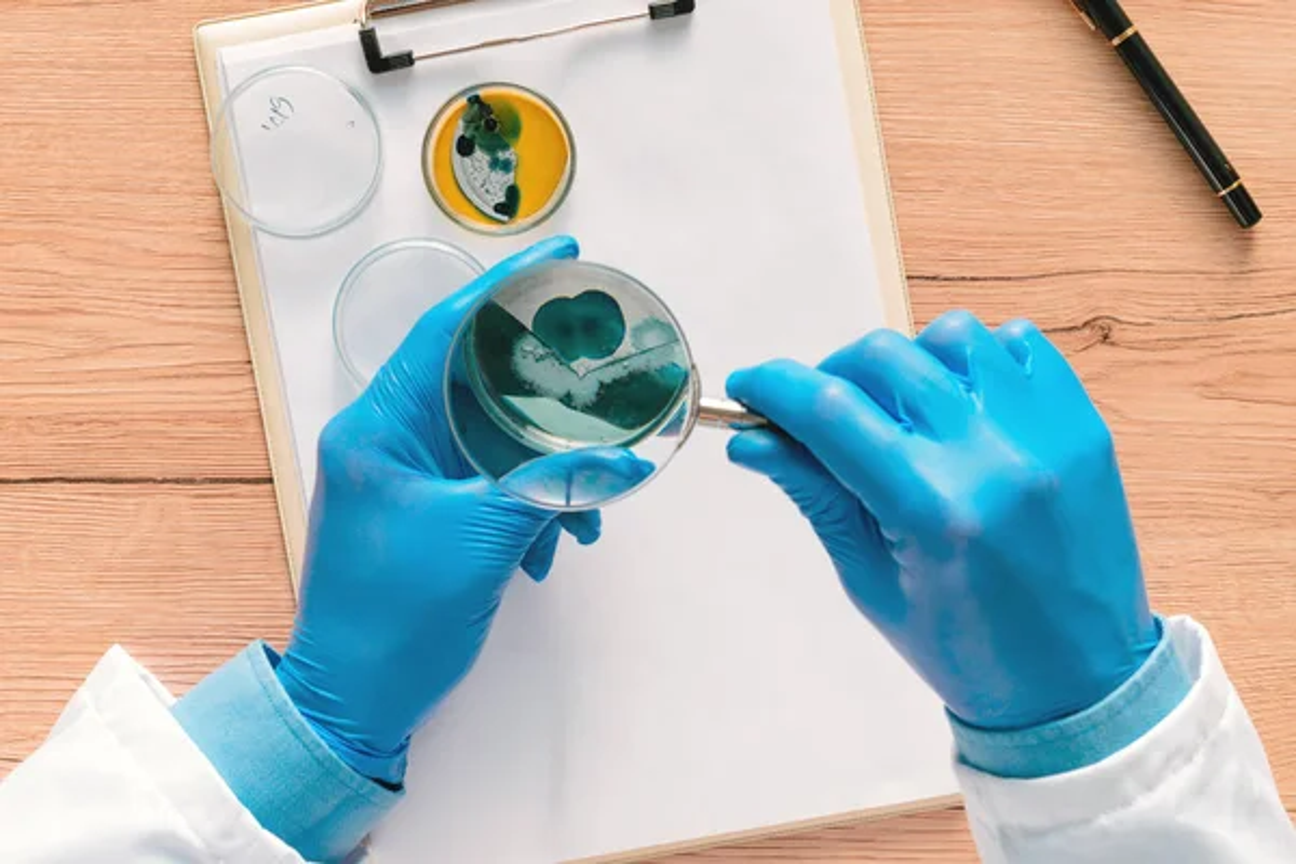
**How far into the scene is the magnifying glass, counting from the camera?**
53.0 cm

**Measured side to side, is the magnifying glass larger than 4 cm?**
yes

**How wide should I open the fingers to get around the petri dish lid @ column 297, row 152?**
5.9 cm

